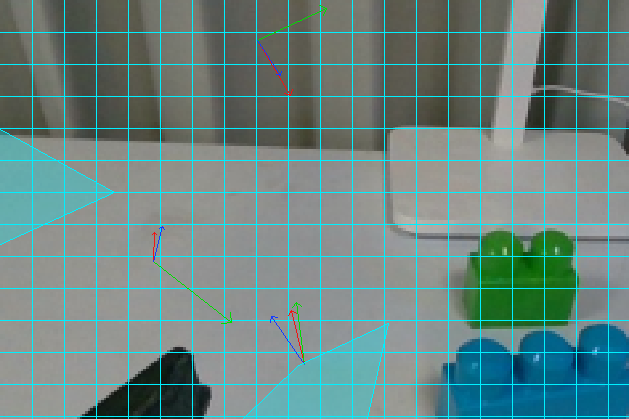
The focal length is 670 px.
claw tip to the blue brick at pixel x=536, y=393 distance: 0.227 meters
